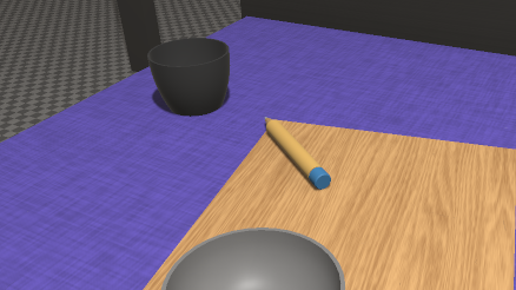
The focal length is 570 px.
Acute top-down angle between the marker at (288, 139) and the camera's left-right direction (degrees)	69
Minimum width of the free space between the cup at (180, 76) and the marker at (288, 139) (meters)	0.066
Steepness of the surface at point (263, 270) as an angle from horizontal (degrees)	46
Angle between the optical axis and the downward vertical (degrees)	61
